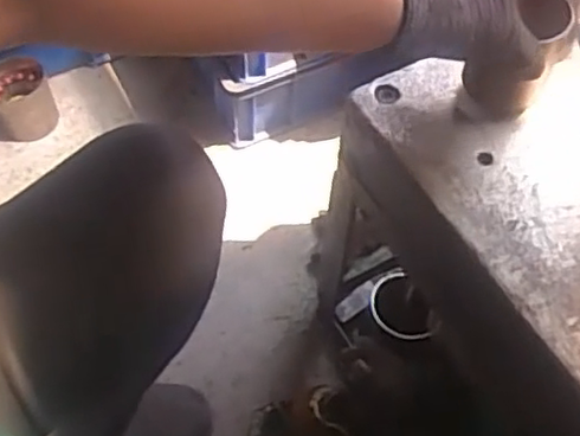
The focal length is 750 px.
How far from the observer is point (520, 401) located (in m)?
0.851

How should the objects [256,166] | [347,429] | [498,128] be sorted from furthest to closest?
[256,166], [347,429], [498,128]

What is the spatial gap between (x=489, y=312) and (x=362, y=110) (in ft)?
1.179

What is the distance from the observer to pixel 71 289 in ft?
1.772

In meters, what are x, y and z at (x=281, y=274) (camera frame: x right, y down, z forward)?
(-0.013, 0.077, 1.047)

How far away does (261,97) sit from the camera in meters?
1.108

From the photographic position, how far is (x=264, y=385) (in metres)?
0.965

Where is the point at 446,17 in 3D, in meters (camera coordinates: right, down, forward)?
(0.108, -0.138, 0.512)

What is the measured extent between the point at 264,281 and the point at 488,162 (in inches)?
19.14

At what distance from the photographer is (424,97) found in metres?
0.655

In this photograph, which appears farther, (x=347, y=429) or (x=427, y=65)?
(x=347, y=429)

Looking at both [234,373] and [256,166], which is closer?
[234,373]

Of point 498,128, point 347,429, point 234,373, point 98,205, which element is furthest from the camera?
point 234,373

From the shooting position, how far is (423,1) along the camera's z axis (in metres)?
0.494

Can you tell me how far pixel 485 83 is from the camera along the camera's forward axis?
629mm

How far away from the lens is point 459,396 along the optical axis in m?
0.875

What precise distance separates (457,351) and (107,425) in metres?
0.448

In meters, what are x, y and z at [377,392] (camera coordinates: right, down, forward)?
(0.102, 0.204, 0.902)

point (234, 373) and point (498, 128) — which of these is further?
point (234, 373)

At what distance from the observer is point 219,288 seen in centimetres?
103.8

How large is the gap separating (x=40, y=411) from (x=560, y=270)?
38.5cm

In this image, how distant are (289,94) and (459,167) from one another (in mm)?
556

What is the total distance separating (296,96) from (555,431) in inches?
22.86
